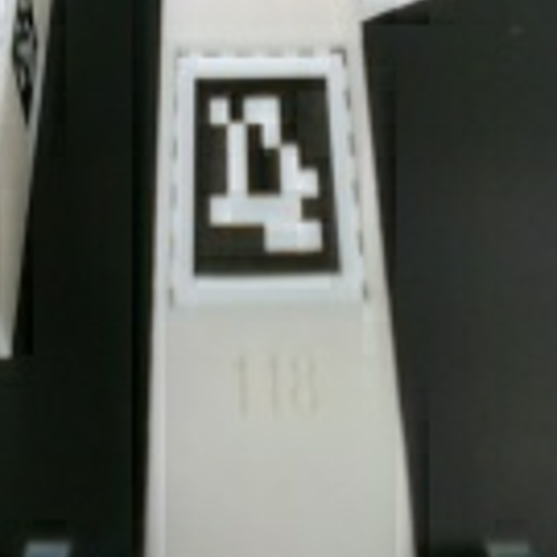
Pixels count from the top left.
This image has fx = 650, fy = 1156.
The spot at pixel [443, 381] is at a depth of 18.8 cm.
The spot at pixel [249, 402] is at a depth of 8.4 cm.
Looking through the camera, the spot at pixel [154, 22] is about 21.6 cm away.
